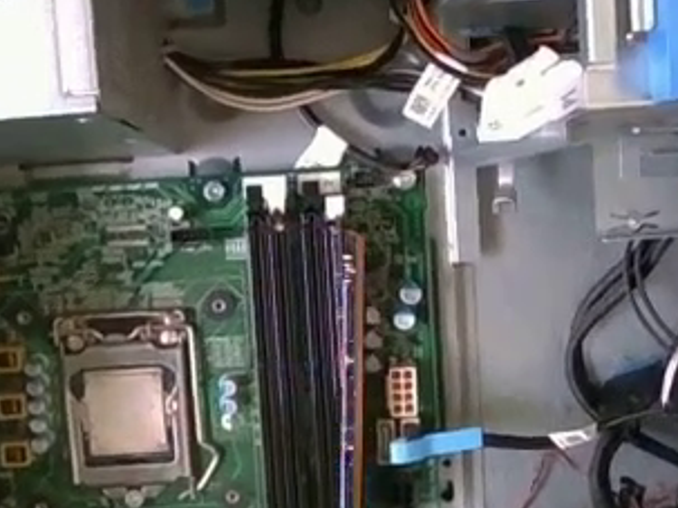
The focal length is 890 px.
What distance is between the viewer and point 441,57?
0.31 metres

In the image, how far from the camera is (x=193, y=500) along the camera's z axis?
33.9cm

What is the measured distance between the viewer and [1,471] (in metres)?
0.34

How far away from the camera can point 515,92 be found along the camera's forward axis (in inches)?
8.89

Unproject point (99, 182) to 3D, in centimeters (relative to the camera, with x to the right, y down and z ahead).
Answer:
(-9.1, -2.7, 33.2)

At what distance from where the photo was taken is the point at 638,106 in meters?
0.20

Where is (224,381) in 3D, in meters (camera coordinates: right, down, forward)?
(-0.044, 0.049, 0.333)

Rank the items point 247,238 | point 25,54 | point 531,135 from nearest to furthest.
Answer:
point 25,54, point 531,135, point 247,238

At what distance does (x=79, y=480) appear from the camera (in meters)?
0.33

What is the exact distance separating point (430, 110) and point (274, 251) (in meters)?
0.08

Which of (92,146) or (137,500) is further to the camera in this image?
(137,500)

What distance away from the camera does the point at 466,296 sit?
359mm

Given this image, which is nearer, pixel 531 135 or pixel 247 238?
pixel 531 135

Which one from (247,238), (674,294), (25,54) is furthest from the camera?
(674,294)

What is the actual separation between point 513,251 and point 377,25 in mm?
104

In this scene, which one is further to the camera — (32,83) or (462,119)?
(462,119)

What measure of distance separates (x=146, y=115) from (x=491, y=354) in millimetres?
176

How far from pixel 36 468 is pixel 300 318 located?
11.9 centimetres

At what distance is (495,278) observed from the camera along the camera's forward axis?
0.36 metres

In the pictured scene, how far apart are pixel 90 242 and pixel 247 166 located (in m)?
0.07

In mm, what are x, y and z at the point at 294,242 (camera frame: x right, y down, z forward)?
(-17, -4, 331)

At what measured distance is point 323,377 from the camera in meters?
0.33

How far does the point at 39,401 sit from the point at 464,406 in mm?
167
